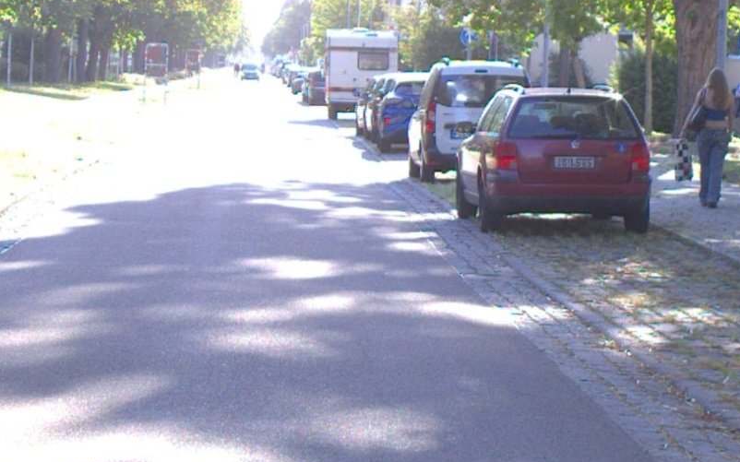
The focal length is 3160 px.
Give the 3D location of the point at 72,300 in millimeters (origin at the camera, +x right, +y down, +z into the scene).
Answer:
(-1978, 457, 20984)

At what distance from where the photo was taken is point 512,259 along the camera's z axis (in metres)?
28.4

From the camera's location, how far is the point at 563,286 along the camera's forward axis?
25.2 metres

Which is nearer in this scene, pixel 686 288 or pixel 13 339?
pixel 13 339

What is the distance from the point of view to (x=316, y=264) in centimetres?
2610

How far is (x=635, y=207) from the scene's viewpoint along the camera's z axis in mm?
31416

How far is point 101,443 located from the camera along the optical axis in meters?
12.7

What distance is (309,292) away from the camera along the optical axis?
22.4 m

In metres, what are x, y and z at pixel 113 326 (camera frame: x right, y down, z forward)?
(-1.52, 0.56, 18.66)

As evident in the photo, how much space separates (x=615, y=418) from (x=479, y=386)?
4.57 feet

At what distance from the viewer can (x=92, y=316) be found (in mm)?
19417

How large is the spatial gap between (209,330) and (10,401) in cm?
431

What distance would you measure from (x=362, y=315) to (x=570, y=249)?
31.3 ft

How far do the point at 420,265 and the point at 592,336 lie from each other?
680 centimetres

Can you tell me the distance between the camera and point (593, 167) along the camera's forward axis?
3137cm

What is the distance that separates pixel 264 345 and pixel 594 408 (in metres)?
2.86

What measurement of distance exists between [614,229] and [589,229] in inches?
21.3

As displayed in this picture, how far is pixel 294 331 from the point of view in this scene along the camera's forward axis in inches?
737

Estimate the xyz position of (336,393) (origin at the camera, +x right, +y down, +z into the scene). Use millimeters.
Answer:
(-163, 779, 15295)
